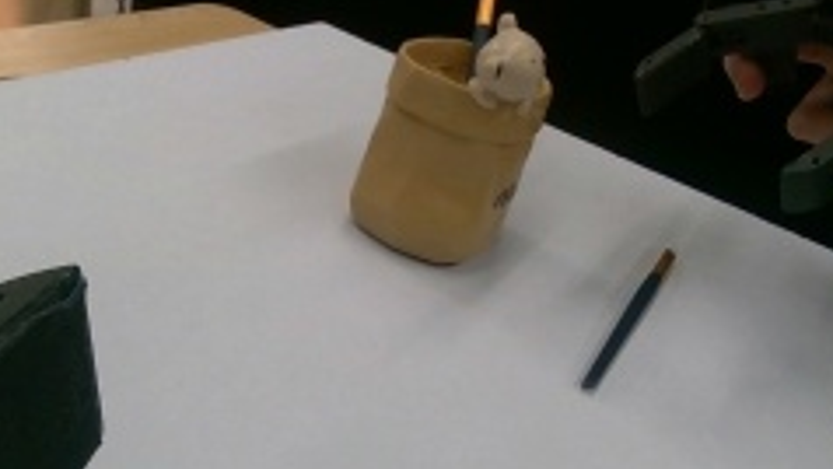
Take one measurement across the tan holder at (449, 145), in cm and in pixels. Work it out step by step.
Physical size ≈ 6.2 cm
Opposite edges: (380, 125), (517, 178)
Apparent size = √((517 - 380)² + (178 - 125)²) = 147 px
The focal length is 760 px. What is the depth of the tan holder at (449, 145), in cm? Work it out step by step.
Depth = focal length × physical size / apparent size = 760 × 6.2 / 147 = 32.1 cm
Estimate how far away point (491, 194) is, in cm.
32.0
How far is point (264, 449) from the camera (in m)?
0.22
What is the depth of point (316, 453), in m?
0.23
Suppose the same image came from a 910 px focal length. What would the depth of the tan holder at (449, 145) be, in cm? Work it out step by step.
Depth = focal length × physical size / apparent size = 910 × 6.2 / 147 = 38.4 cm
